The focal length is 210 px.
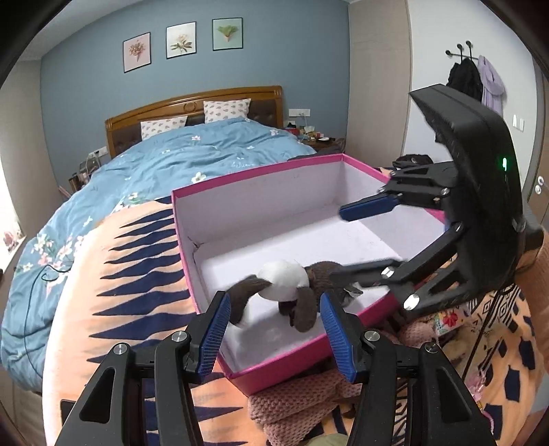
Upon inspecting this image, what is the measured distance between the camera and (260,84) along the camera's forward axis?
65.46 inches

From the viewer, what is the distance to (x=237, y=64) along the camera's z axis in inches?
57.95

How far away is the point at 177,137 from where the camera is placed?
1.331 metres

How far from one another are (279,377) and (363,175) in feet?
1.044

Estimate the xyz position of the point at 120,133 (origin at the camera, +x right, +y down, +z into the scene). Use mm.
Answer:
(-1498, -1042, 1422)

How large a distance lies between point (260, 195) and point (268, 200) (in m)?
0.017

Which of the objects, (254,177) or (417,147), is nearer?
(254,177)

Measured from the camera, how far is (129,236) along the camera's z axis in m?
0.355

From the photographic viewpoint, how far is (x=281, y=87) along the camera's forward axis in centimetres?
173.3

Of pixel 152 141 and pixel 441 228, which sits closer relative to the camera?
pixel 441 228

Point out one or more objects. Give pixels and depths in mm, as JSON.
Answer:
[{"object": "pink box", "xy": [254, 175], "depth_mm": 292}]

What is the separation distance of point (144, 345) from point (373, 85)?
8.056 ft

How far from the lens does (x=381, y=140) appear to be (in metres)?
1.767

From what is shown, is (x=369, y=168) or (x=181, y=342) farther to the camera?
(x=369, y=168)

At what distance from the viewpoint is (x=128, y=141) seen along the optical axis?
148.7 cm

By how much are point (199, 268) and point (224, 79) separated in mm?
2056

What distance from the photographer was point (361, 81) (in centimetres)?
165.6

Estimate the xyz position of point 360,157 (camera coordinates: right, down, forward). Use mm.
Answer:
(963, -961, 2153)
